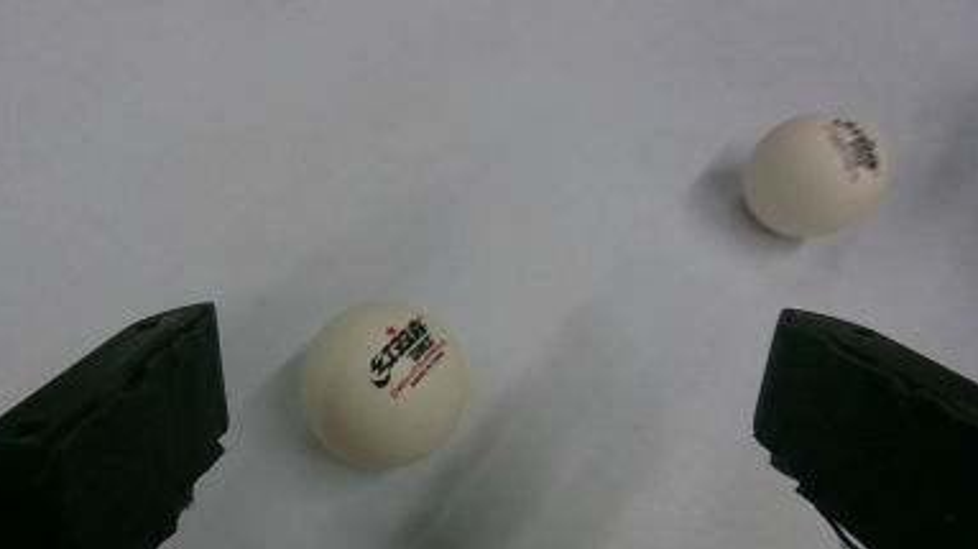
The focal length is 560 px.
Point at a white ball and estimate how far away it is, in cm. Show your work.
Pixel: (384, 363)
Endpoints: (302, 386), (466, 386)
Size in the image = 466 − 302 = 164 px
Real size ≈ 3.7 cm
Distance = focal length × real size ÷ size in the image = 560 × 3.7 ÷ 164 = 12.6 cm
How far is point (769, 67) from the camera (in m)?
0.24
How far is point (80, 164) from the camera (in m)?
0.18
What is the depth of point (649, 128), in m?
0.21
